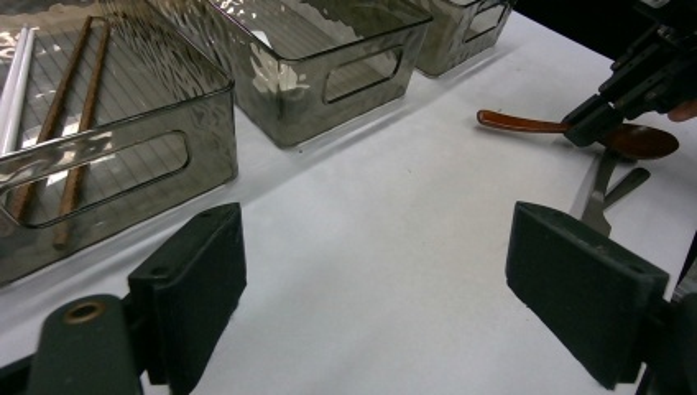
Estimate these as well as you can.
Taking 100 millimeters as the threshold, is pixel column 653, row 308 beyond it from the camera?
No.
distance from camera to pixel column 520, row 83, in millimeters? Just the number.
407
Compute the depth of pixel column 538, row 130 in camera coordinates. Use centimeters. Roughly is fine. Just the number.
33
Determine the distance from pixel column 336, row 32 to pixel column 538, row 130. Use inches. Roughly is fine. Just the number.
9
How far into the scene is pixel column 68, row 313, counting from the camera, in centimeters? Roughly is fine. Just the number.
6
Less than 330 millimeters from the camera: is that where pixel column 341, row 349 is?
Yes.
